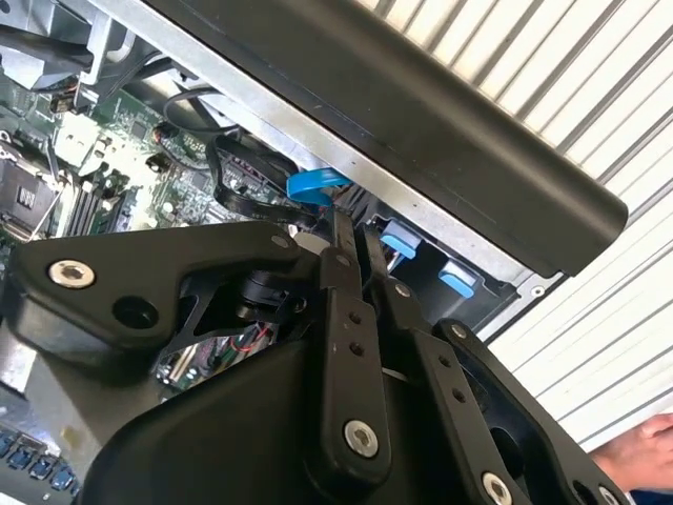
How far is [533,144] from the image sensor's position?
14.8cm

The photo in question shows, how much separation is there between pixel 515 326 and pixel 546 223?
24.3 centimetres

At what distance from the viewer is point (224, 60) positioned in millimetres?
145

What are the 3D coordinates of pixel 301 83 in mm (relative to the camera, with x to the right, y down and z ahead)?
(-12, -58, 144)

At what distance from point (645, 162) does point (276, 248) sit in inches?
11.61

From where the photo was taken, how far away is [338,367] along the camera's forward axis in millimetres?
77

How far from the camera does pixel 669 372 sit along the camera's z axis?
14.16 inches

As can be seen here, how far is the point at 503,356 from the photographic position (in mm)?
383

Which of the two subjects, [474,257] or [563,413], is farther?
[563,413]

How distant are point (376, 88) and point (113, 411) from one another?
0.398 ft

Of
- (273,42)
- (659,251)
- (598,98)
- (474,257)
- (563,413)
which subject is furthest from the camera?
(563,413)

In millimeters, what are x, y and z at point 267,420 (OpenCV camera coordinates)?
(-11, 28, 70)

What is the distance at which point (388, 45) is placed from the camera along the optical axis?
5.48 inches

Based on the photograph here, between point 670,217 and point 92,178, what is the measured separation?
45.4cm

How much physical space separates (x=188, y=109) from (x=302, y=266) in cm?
25.5

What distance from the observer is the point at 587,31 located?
0.253 metres

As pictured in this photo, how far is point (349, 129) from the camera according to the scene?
150 mm

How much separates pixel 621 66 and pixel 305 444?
0.306m

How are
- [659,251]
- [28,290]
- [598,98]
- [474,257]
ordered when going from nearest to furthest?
[28,290]
[474,257]
[598,98]
[659,251]

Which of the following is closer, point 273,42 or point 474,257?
point 273,42

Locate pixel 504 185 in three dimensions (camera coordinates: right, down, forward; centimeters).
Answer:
(6.1, -2.4, 15.0)

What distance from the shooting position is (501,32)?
0.260m

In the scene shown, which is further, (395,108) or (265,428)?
(395,108)
